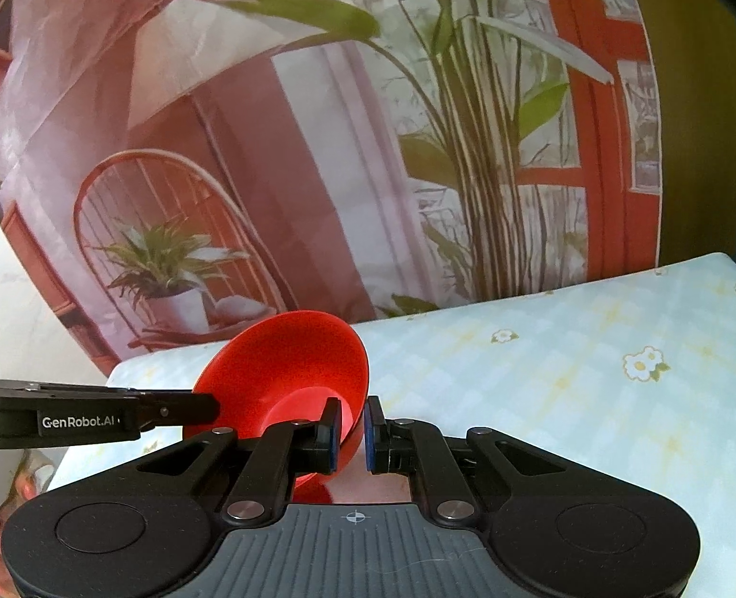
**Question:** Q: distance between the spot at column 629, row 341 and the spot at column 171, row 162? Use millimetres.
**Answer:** Just about 550 millimetres.

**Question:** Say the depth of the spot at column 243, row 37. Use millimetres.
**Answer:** About 284 millimetres from the camera.

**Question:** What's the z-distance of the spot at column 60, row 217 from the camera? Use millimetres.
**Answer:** Depth: 477 millimetres.

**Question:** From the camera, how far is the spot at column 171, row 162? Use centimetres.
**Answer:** That's 39.0 centimetres.

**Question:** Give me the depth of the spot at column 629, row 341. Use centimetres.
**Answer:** It's about 25.8 centimetres away.

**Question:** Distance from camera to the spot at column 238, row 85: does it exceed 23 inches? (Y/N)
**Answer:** N

